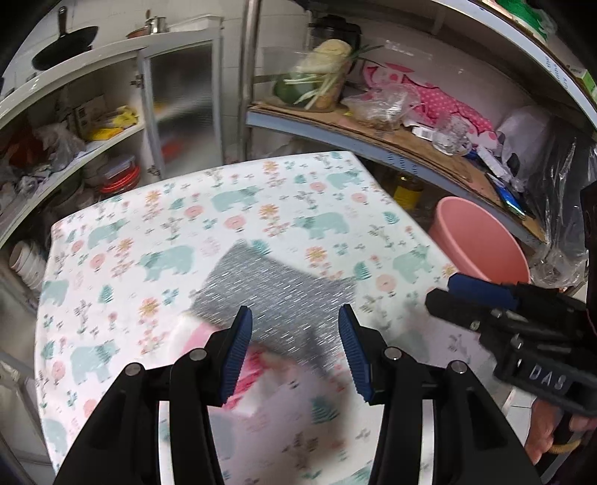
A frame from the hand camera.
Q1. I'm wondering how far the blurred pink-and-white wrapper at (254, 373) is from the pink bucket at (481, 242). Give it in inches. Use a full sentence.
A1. The blurred pink-and-white wrapper at (254, 373) lies at a distance from the pink bucket at (481, 242) of about 19.1 in.

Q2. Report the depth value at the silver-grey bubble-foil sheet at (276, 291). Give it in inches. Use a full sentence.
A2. Along the camera's viewing axis, the silver-grey bubble-foil sheet at (276, 291) is 7.9 in out.

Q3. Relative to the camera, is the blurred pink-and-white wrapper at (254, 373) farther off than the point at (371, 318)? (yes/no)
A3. no

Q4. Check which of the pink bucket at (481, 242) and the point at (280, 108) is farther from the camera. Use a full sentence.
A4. In terms of distance to the camera, between the pink bucket at (481, 242) and the point at (280, 108) the larger belongs to the point at (280, 108).

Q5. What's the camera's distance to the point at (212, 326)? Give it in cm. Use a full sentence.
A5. The distance from the camera to the point at (212, 326) is 13.9 cm.

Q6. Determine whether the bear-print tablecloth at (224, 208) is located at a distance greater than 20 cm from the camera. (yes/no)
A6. yes

